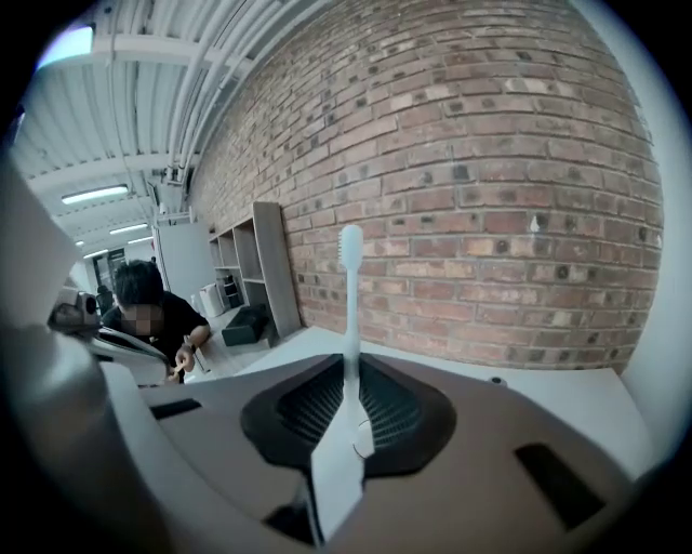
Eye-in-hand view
depth reading for the spot at pixel column 376, row 370	3.4 in
distance camera to the spot at pixel column 381, row 201	17.0 in
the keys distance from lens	No keys visible
